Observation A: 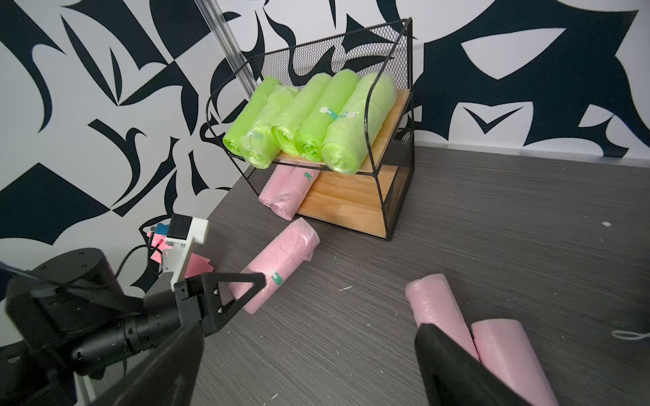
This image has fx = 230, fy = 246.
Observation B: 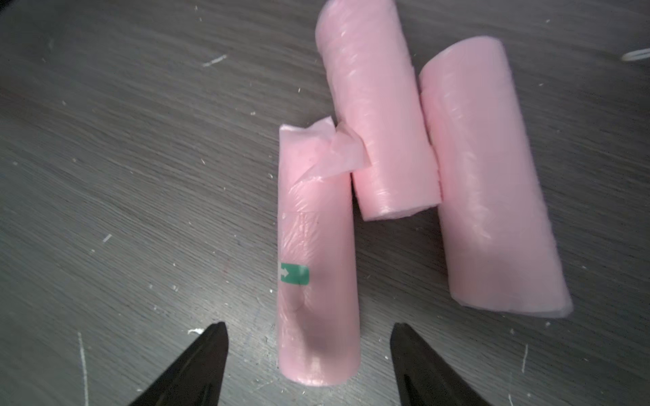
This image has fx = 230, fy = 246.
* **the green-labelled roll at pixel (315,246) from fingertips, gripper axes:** Right by 0.1 cm, up by 1.4 cm, forward by 3.9 cm.
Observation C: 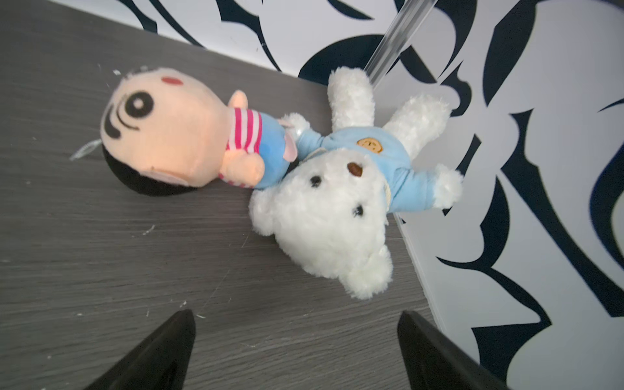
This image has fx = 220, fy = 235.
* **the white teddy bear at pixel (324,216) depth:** 18.6 cm.
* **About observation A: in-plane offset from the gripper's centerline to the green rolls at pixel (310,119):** Left by 0.6 cm, up by 4.7 cm.
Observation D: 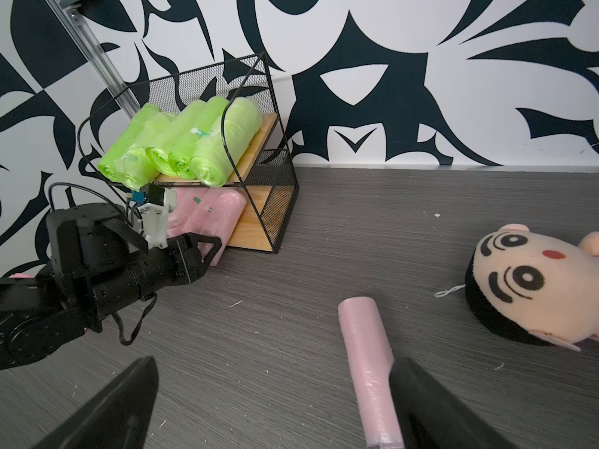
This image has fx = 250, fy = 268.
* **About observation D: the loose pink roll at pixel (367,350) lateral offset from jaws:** Right by 9.9 cm.
